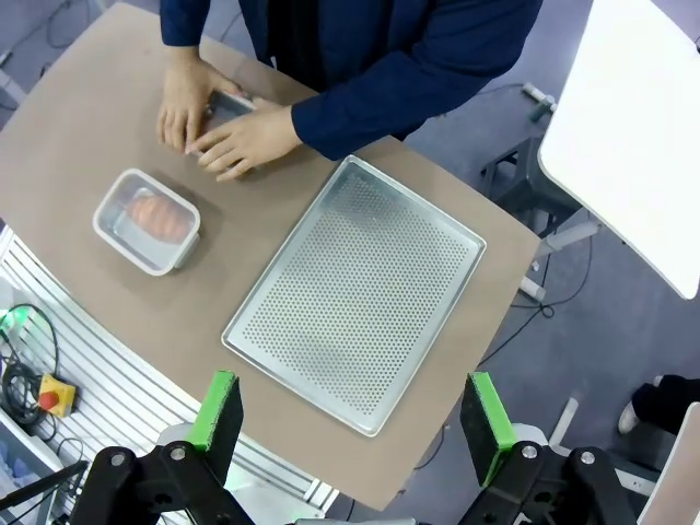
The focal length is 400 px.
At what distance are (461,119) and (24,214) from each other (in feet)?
5.759

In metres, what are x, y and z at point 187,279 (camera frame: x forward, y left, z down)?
(0.653, 0.285, 0.015)

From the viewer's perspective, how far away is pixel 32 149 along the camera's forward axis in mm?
660

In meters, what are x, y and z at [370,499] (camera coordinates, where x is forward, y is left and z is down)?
(0.621, -0.034, 0.403)

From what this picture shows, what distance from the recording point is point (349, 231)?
692 millimetres

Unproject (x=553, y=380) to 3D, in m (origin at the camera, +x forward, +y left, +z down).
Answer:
(1.563, -0.903, 0.486)

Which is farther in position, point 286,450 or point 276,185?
point 276,185

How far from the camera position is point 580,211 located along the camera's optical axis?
170.5cm

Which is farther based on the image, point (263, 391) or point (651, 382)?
point (651, 382)

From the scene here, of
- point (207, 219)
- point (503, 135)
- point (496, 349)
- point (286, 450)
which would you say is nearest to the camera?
point (286, 450)

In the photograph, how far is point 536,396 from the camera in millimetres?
1546

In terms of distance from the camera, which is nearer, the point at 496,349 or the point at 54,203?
the point at 54,203

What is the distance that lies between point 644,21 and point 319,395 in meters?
1.595

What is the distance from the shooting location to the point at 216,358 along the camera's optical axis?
2.089 feet

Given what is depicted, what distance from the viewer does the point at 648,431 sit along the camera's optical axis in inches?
61.65

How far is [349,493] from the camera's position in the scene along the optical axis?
0.619 metres

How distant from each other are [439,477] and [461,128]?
5.134 ft

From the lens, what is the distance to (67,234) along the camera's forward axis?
64.2 cm

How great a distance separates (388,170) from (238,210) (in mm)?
284

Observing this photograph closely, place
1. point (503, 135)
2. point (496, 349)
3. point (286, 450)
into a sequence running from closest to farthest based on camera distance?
point (286, 450), point (496, 349), point (503, 135)

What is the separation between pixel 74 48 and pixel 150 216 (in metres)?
0.587

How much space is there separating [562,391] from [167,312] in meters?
1.638

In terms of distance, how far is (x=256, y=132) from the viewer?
1.897 ft
